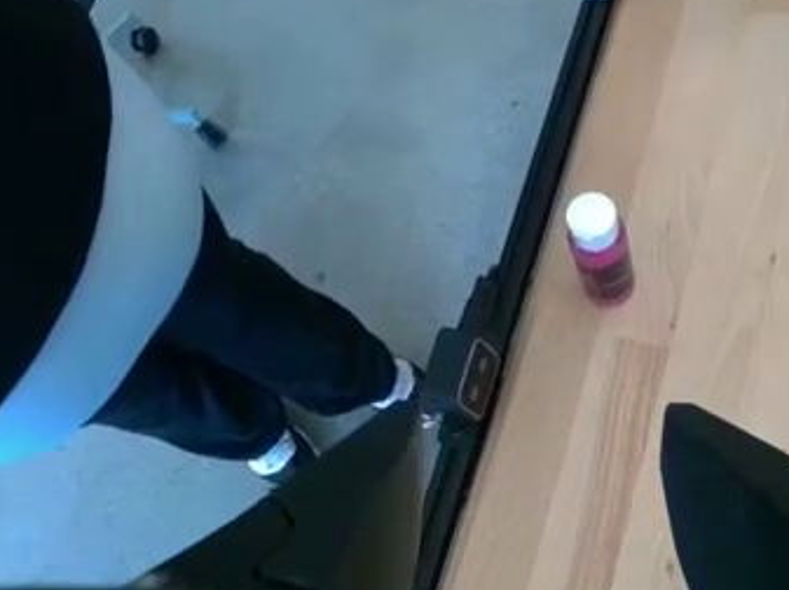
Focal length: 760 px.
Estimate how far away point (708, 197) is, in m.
0.505
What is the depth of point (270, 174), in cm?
168.3
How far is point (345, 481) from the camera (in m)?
0.079
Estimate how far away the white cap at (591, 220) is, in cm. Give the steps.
Actual span ≈ 3.2 cm
Edges: (591, 193), (591, 251)
Apparent span = 251 - 193 = 58 px
Distance from the camera = focal length × actual span / apparent span = 760 × 3.2 / 58 = 41.9 cm
